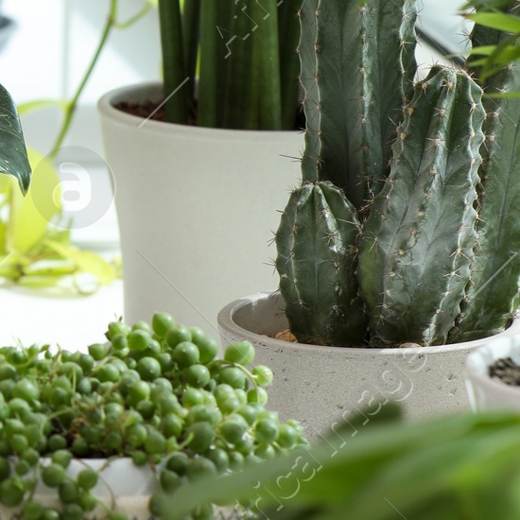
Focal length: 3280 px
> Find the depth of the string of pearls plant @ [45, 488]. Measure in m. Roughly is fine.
1.2 metres
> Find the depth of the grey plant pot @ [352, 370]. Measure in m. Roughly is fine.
1.3 metres
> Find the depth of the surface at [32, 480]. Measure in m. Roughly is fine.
1.1 metres
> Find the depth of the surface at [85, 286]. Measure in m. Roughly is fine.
1.8 metres
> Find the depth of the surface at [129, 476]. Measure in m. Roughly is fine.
1.2 metres
